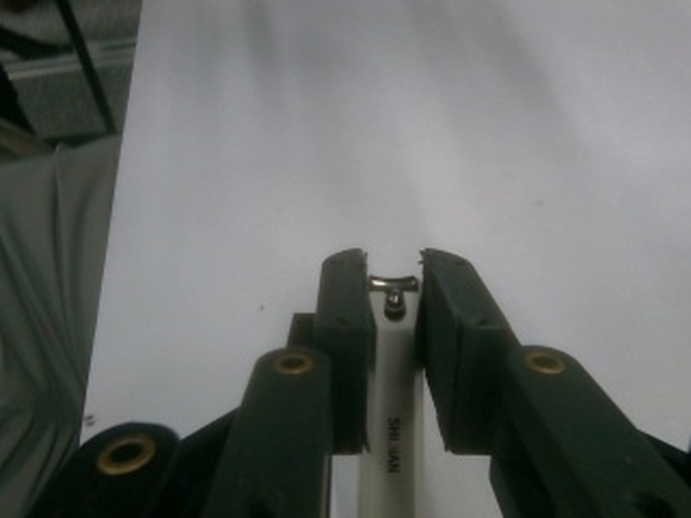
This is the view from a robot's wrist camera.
The image puts the point at x=61, y=93 at a depth of 39.0 in.
The point at x=568, y=234 lies at roughly 6.0 in from the camera.
The image puts the point at x=491, y=288 at a depth of 5.7 in.
How much farther the point at x=545, y=124 is than the point at x=629, y=339 from the camera: 1.6 in.
The point at x=33, y=273 sits 8.3 in from the camera.
From the lens, the point at x=676, y=428 is about 4.9 in away.
